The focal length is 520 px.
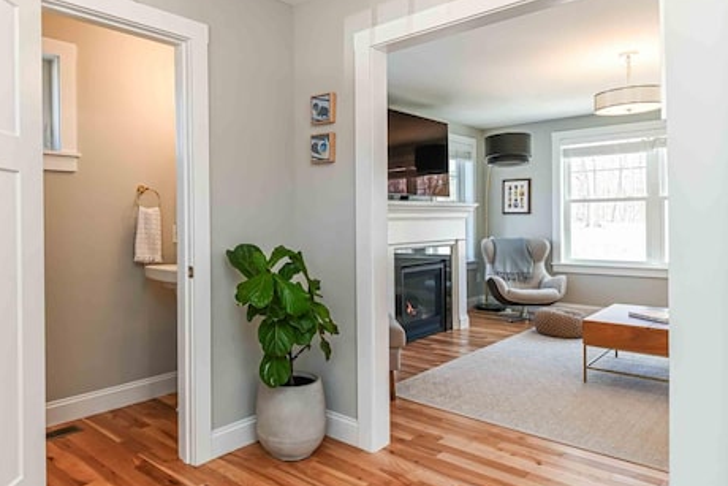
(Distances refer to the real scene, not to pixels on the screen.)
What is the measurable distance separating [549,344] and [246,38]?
390 cm

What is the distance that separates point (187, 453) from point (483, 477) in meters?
1.37

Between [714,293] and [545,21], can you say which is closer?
[714,293]

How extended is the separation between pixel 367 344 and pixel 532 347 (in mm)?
2728

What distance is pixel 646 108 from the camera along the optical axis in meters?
3.95

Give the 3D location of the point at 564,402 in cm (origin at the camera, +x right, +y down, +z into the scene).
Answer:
(124, 99, 348)

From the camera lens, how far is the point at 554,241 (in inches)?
269

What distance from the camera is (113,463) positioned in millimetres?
2422

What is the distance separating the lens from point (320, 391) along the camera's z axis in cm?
257

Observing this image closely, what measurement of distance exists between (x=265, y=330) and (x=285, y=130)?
113cm

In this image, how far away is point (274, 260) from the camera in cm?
245

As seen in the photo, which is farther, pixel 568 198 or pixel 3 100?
pixel 568 198

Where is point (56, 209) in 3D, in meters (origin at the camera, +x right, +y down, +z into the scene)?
(-1.77, -0.19, 2.82)

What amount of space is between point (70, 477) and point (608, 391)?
3263mm

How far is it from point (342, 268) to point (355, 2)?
4.51ft

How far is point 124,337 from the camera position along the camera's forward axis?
3147 mm

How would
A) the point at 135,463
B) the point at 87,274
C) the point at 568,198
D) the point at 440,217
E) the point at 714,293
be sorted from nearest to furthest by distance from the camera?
1. the point at 714,293
2. the point at 135,463
3. the point at 87,274
4. the point at 440,217
5. the point at 568,198

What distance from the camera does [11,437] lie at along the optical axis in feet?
5.47

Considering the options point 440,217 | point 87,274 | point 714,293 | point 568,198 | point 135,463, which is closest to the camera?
point 714,293

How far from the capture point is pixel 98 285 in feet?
9.92

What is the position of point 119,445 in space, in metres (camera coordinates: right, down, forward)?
(-1.26, 1.04, 2.61)

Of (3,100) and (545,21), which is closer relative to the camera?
(3,100)

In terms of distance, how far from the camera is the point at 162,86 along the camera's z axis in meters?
3.29
